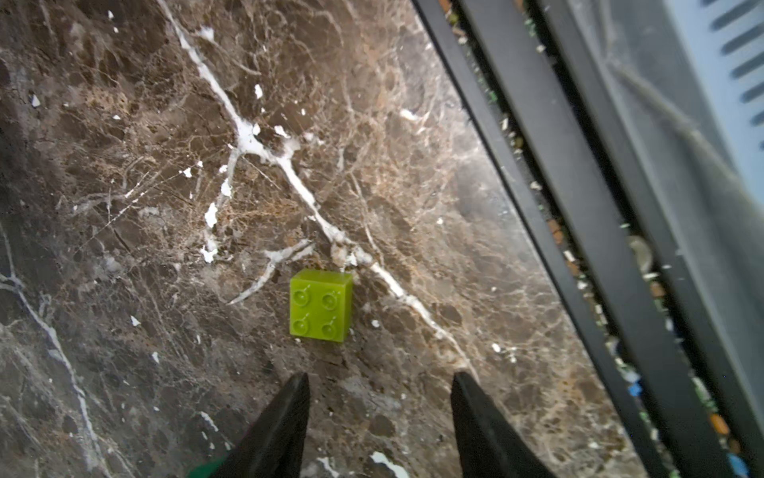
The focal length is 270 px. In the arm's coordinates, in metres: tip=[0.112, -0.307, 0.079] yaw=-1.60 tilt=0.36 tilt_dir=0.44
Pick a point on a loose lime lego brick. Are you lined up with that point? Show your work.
Loose lime lego brick: pixel (322, 304)
Where the gripper would land: (394, 303)
Offset right in the image ≈ -0.036 m
Offset up in the image ≈ 0.006 m
Image right, in the arm's axes = (cos(yaw), sin(yaw)) = (cos(-1.60), sin(-1.60)) = (-0.029, -1.000)
Image up, in the arm's axes = (-sin(yaw), cos(yaw)) = (1.000, -0.029)
Move = offset right × image right + offset up × image up = -0.036 × (-0.029, -1.000) + 0.006 × (1.000, -0.029) = (0.007, 0.036) m
New position = tip + move = (0.112, -0.307) + (0.007, 0.036) = (0.119, -0.271) m
Distance to move = √(0.007² + 0.036²) = 0.037 m
Lined up (within 0.02 m)? 0.037 ≥ 0.02, so no
